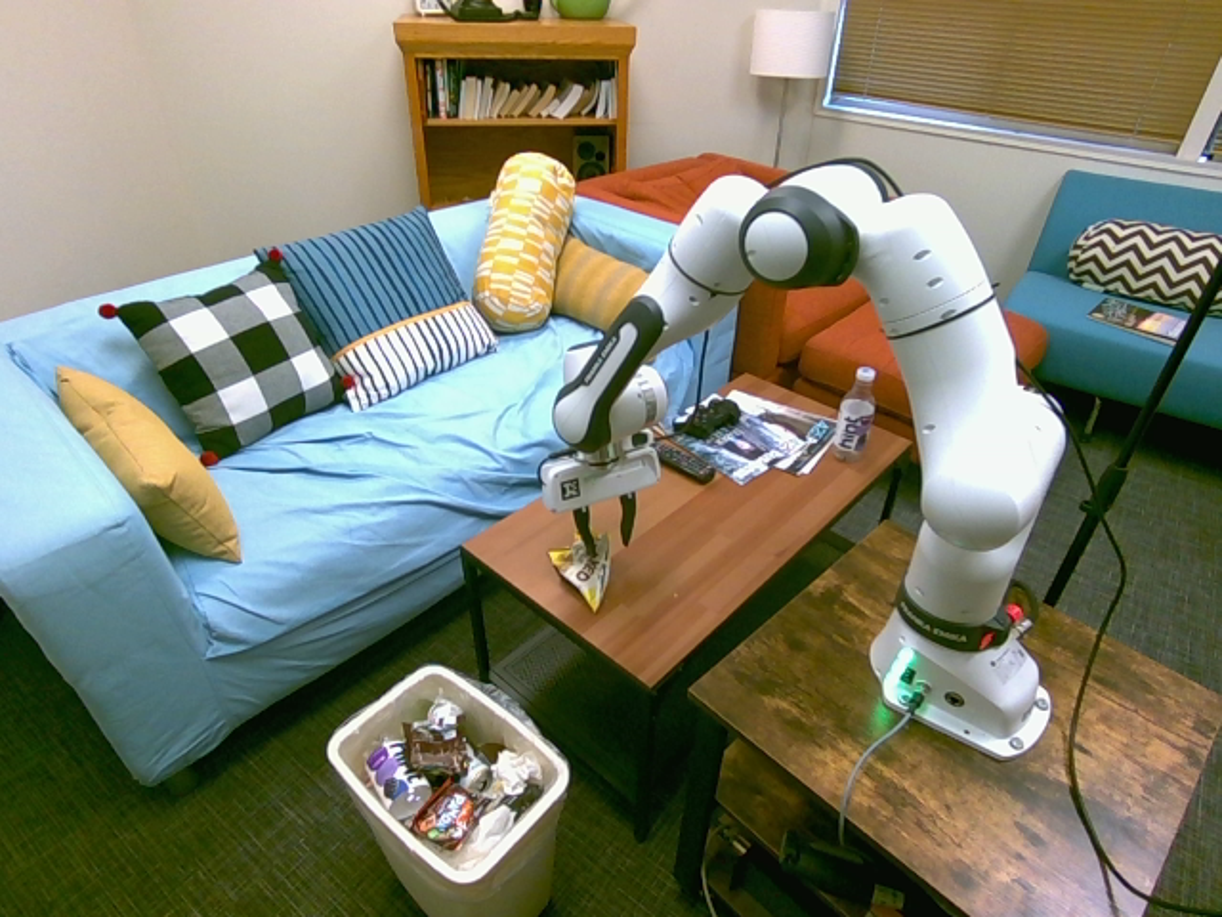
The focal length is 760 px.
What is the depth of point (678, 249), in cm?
91.2
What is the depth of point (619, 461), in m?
1.21
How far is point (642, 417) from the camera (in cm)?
107.3
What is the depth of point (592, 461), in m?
1.17
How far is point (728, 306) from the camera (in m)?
0.94
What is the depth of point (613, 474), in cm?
121.6
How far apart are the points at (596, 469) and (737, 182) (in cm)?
49.6
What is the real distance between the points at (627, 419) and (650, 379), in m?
0.08
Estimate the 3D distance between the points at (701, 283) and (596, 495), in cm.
42.9
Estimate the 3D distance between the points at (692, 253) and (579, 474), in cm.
42.5
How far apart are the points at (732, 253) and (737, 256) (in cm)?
0.8
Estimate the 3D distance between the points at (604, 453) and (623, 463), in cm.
6.3
